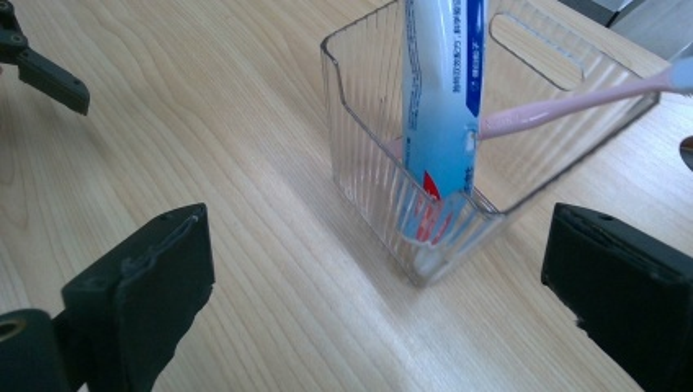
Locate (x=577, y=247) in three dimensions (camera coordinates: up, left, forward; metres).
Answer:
(-0.011, -0.053, 0.080)

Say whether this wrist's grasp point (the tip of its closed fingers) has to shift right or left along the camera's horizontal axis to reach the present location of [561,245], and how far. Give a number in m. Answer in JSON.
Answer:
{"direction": "right", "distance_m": 0.043}

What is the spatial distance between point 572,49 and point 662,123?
0.194 metres

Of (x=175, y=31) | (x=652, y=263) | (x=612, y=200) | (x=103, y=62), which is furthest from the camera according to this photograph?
(x=175, y=31)

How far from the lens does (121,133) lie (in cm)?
26.4

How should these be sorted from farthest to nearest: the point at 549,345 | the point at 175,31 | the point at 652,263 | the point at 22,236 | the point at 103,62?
the point at 175,31 → the point at 103,62 → the point at 22,236 → the point at 549,345 → the point at 652,263

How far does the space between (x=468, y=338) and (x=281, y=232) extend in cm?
12.6

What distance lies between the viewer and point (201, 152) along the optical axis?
257 mm

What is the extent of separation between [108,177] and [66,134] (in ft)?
0.189

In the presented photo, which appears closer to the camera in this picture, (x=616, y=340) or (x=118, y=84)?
(x=616, y=340)

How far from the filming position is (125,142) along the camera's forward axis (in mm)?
260

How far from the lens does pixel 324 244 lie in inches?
8.80

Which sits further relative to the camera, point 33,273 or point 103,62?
point 103,62

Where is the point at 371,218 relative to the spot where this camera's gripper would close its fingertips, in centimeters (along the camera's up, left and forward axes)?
(-0.5, -0.8, 10.6)

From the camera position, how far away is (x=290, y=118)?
0.275 meters

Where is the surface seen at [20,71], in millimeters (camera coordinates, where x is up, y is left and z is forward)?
(75, 193, 210)

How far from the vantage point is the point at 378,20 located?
16.9 cm

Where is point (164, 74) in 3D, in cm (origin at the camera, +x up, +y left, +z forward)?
(10.4, 15.2, 29.7)

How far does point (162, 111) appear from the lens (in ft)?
0.905

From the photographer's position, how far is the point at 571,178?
0.253m

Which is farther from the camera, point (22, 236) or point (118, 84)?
point (118, 84)

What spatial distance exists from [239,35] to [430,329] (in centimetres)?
29.5

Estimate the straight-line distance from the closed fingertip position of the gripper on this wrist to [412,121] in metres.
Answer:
0.083

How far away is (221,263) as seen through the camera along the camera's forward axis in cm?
21.5

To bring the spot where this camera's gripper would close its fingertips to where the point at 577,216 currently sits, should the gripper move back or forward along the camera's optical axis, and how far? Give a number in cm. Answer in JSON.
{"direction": "back", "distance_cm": 3.1}

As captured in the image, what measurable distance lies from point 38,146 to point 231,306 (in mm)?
195

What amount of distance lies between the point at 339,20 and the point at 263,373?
307 mm
